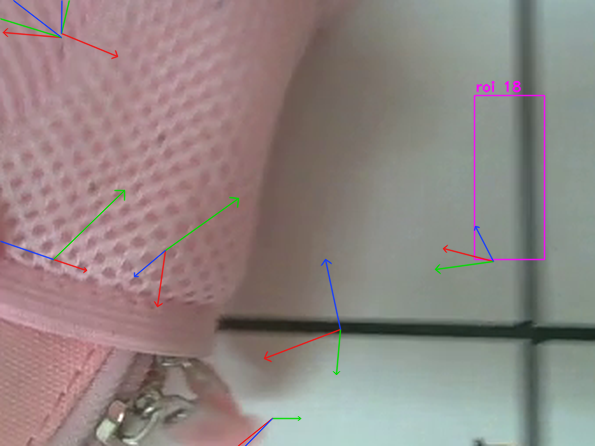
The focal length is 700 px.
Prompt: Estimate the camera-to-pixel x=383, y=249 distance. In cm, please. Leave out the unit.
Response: 17.1

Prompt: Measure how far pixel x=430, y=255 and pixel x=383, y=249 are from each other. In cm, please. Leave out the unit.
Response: 1.2

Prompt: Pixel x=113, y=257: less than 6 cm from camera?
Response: no

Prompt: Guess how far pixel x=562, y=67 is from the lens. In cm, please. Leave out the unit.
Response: 16.9

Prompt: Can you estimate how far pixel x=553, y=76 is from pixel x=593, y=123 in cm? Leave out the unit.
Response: 1.6

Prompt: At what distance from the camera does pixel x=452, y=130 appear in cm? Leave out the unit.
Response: 17.3

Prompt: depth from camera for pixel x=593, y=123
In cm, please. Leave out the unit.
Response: 16.4

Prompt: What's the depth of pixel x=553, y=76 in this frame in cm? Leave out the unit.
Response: 16.9

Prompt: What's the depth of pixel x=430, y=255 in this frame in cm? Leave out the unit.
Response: 16.8

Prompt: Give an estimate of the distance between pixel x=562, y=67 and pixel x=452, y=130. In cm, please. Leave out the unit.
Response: 3.2

